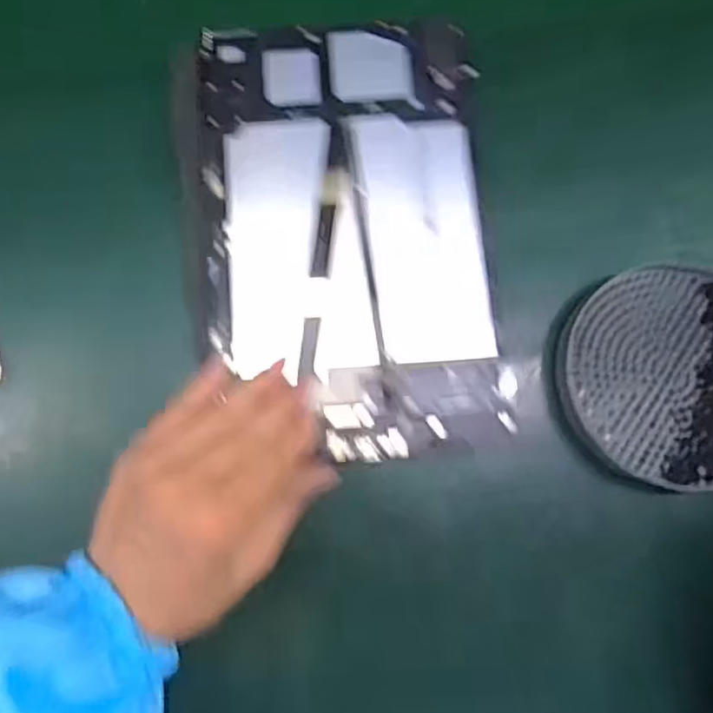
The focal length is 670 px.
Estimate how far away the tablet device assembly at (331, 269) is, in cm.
35.8
